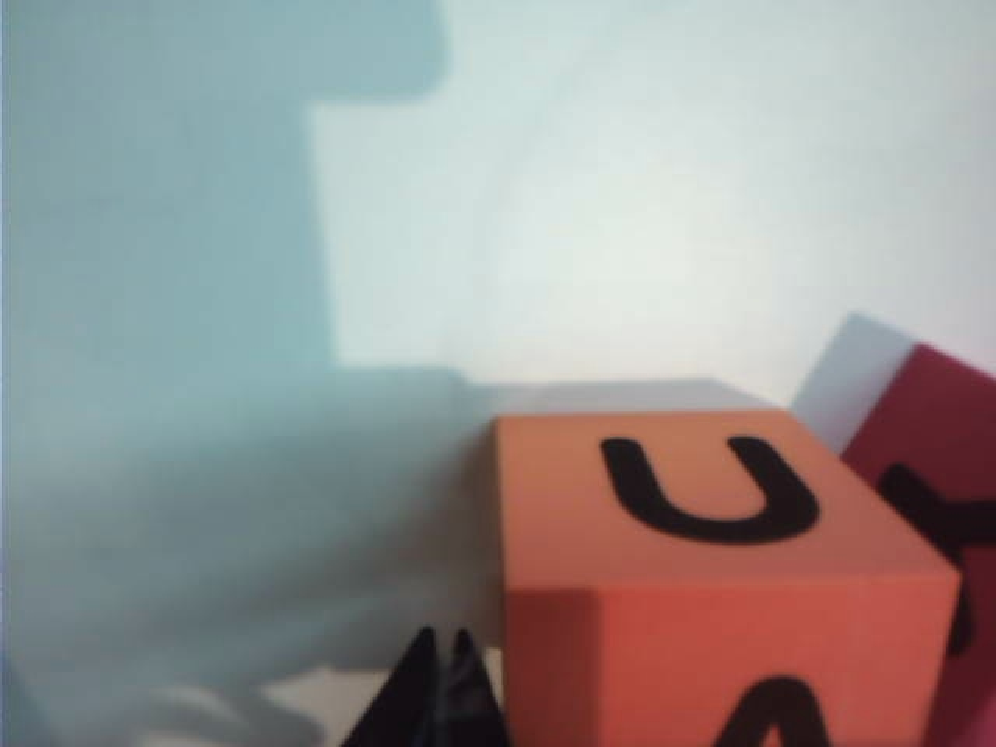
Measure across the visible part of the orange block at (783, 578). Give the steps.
Actual size ≈ 5.0 cm
Endpoints: (505, 578), (959, 578)
Size in pixels = 959 − 505 = 454 px
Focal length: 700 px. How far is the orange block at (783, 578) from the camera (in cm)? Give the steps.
Depth = focal length × actual size ÷ size in pixels = 700 × 5.0 ÷ 454 = 7.7 cm
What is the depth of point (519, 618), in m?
0.08
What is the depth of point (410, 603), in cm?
13.9
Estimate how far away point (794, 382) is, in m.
0.12
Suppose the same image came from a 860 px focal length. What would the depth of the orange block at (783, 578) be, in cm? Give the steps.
Depth = focal length × actual size ÷ size in pixels = 860 × 5.0 ÷ 454 = 9.5 cm
